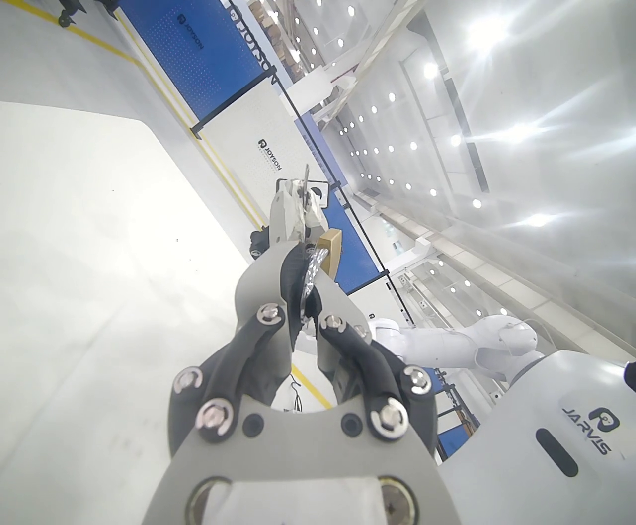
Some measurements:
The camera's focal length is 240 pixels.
Operator: Give me the range from the camera to pixel (396,120).
(A) 0.73 metres
(B) 1.49 metres
(C) 6.09 metres
(D) 3.01 metres
Robot: C
Operator: Is the distance from the camera to pixel (513,308) smaller than the distance from the camera to pixel (202,16)?
(A) Yes
(B) No
Robot: B
Operator: I'm trying to figure out if pixel (226,148) or pixel (476,335) is closer to the camera. Which?
(A) pixel (226,148)
(B) pixel (476,335)
Robot: B
